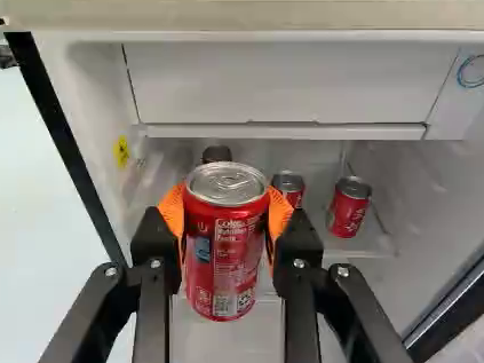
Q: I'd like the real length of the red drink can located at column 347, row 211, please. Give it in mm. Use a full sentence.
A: Tip to tip, the red drink can located at column 347, row 211 measures about 105 mm.
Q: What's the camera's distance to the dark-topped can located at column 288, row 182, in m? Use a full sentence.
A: The range from the camera to the dark-topped can located at column 288, row 182 is 0.470 m.
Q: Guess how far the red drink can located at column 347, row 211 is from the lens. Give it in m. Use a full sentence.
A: Along the camera's viewing axis, the red drink can located at column 347, row 211 is 0.447 m out.
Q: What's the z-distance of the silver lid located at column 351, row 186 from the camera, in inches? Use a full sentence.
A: The distance between the lens and the silver lid located at column 351, row 186 is 17.7 in.
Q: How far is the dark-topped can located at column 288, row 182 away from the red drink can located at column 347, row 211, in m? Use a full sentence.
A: The straight-line distance between the dark-topped can located at column 288, row 182 and the red drink can located at column 347, row 211 is 0.103 m.
